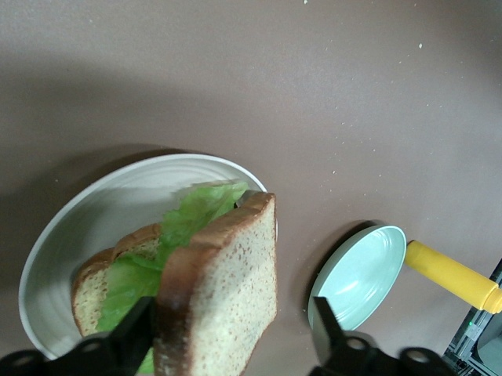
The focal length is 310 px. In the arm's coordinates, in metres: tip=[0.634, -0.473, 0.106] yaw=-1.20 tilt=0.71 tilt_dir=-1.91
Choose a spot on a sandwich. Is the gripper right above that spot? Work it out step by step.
Sandwich: pixel (205, 262)
Spot straight below the gripper: (234, 306)
Gap right in the image ≈ -0.015 m
Gap up in the image ≈ 0.041 m
Image right, in the arm's axes = (cos(yaw), sin(yaw)) = (cos(-1.20), sin(-1.20)) = (0.362, -0.932)
Image up, in the arm's axes = (-sin(yaw), cos(yaw)) = (0.932, 0.362)
Move = gap right * image right + gap up * image up = -0.015 * (0.362, -0.932) + 0.041 * (0.932, 0.362) = (0.033, 0.029) m
Goal = tip + move = (0.634, -0.473) + (0.033, 0.029) = (0.667, -0.444) m
Distance to move = sqrt(0.033^2 + 0.029^2) = 0.044 m
Lined up (within 0.02 m)? 0.044 >= 0.02, so no
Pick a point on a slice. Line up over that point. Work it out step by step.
Slice: pixel (216, 297)
Spot straight below the gripper: (234, 306)
Gap right in the image ≈ -0.013 m
Gap up in the image ≈ 0.023 m
Image right, in the arm's axes = (cos(yaw), sin(yaw)) = (cos(-1.20), sin(-1.20)) = (0.362, -0.932)
Image up, in the arm's axes = (-sin(yaw), cos(yaw)) = (0.932, 0.362)
Move = gap right * image right + gap up * image up = -0.013 * (0.362, -0.932) + 0.023 * (0.932, 0.362) = (0.017, 0.020) m
Goal = tip + move = (0.634, -0.473) + (0.017, 0.020) = (0.651, -0.453) m
Distance to move = sqrt(0.017^2 + 0.020^2) = 0.026 m
Already lined up (within 0.02 m)? 0.026 >= 0.02, so no
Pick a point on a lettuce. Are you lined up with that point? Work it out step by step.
Lettuce: pixel (133, 276)
Spot straight below the gripper: (234, 306)
Gap right in the image ≈ -0.038 m
Gap up in the image ≈ -0.022 m (as if seen from straight overhead; perspective puts the point's pixel above the landing spot)
Image right, in the arm's axes = (cos(yaw), sin(yaw)) = (cos(-1.20), sin(-1.20)) = (0.362, -0.932)
Image up, in the arm's axes = (-sin(yaw), cos(yaw)) = (0.932, 0.362)
Move = gap right * image right + gap up * image up = -0.038 * (0.362, -0.932) + (-0.022) * (0.932, 0.362) = (-0.034, 0.027) m
Goal = tip + move = (0.634, -0.473) + (-0.034, 0.027) = (0.600, -0.446) m
Distance to move = sqrt((-0.034)^2 + 0.027^2) = 0.043 m
Lined up (within 0.02 m)? 0.043 >= 0.02, so no
